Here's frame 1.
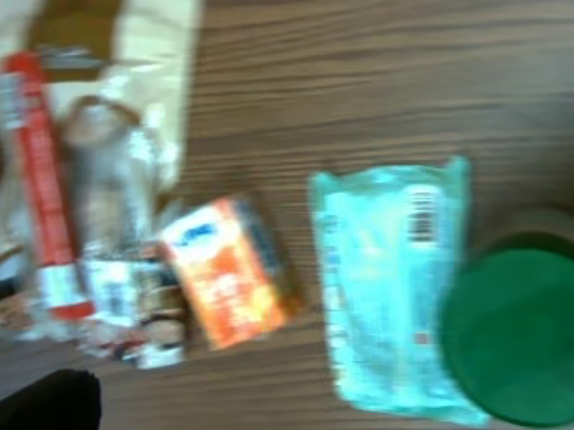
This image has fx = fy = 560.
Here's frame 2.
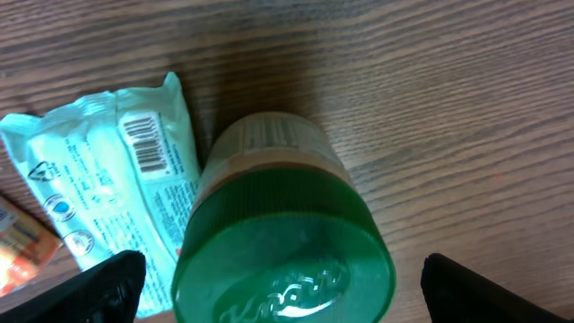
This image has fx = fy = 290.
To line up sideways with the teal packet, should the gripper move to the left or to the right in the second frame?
Left.

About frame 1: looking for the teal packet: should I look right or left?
Right.

